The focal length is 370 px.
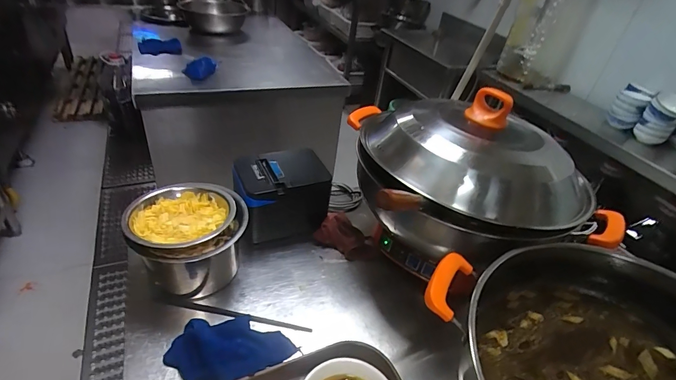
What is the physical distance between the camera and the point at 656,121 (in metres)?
1.461

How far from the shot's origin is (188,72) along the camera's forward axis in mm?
1452

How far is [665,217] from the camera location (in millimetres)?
1549

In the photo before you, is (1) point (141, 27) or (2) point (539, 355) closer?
(2) point (539, 355)

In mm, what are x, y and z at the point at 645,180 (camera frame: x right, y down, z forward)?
(1301, -41, 1556)

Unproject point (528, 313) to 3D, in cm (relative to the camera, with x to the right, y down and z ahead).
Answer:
(27.2, 17.7, 52.7)

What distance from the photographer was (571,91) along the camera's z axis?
1.920 m

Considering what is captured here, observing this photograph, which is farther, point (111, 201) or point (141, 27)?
point (111, 201)

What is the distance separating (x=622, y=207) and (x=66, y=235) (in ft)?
8.578

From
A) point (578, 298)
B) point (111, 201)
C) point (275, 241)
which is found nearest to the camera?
point (578, 298)

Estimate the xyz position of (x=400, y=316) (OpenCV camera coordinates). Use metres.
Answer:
(0.140, 0.284, 0.827)

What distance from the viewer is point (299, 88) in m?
1.502

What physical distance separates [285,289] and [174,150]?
37.55 inches

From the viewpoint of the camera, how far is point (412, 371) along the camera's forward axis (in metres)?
0.850

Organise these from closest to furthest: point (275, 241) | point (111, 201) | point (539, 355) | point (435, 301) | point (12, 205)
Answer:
1. point (435, 301)
2. point (539, 355)
3. point (275, 241)
4. point (12, 205)
5. point (111, 201)

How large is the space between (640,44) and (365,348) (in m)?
1.962

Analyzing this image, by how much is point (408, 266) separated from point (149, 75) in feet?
4.839

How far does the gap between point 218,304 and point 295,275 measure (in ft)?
0.494

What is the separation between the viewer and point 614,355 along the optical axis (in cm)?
49.1

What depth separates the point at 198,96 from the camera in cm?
128.9

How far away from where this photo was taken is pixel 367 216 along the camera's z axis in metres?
0.887

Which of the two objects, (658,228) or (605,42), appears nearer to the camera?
(658,228)

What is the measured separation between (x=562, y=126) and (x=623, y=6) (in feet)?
1.875
